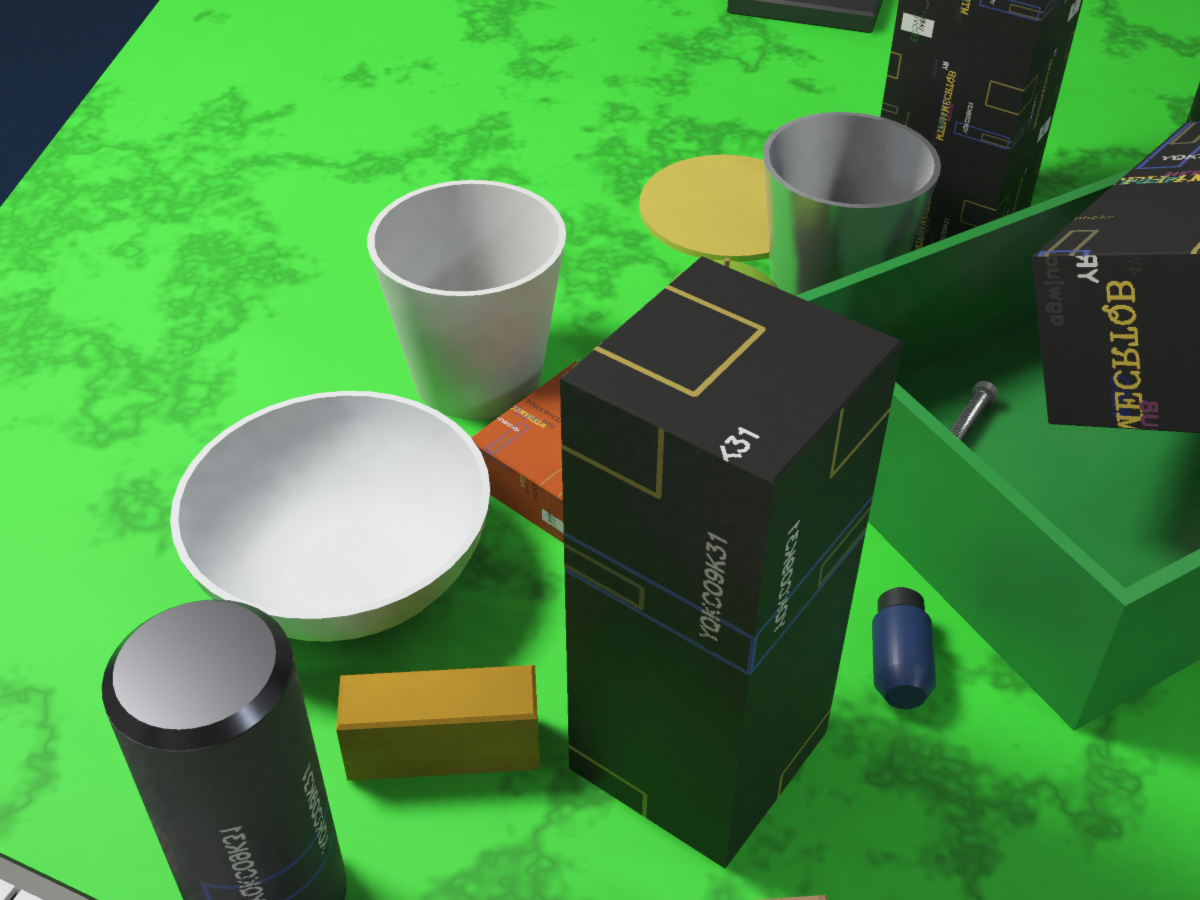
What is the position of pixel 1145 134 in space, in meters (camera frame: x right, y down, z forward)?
(0.331, -0.191, 0.849)

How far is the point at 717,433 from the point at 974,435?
315 mm

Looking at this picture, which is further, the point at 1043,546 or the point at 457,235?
the point at 457,235

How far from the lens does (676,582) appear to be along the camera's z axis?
16.24 inches

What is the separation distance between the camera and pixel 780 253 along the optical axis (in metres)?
0.68

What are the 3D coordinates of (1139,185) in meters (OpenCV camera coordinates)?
(0.230, -0.113, 0.598)

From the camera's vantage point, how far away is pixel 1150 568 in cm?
59.4

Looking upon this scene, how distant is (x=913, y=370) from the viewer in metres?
0.69

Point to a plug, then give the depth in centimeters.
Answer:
[903, 649], 53.7 centimeters

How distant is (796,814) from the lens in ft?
1.68

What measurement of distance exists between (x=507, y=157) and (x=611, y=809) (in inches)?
17.45

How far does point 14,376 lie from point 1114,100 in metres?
0.67

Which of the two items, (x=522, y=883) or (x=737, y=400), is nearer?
(x=737, y=400)

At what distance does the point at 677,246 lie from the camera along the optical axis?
0.76 metres

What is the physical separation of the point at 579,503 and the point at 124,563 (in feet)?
0.88

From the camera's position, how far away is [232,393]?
678mm

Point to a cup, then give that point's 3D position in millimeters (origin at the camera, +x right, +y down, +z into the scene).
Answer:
(464, 252), at (-66, -96, 678)

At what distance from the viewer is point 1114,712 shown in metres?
0.55

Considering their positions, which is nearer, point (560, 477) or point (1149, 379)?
point (1149, 379)
